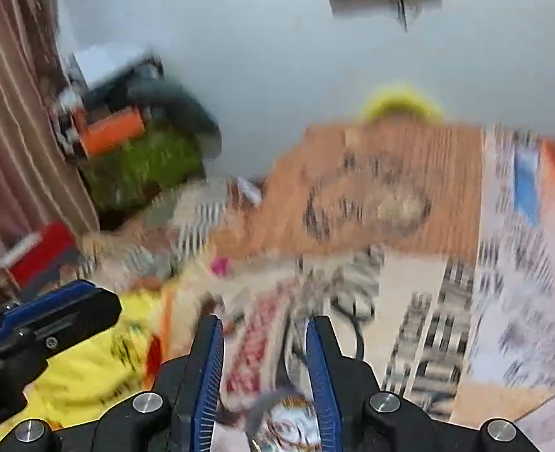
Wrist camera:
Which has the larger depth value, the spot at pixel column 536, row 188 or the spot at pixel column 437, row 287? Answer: spot at pixel column 536, row 188
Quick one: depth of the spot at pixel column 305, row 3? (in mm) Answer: 1337
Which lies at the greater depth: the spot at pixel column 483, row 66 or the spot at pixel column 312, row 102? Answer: spot at pixel column 312, row 102
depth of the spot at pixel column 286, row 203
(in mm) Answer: 718
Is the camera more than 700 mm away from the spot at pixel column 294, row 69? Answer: yes
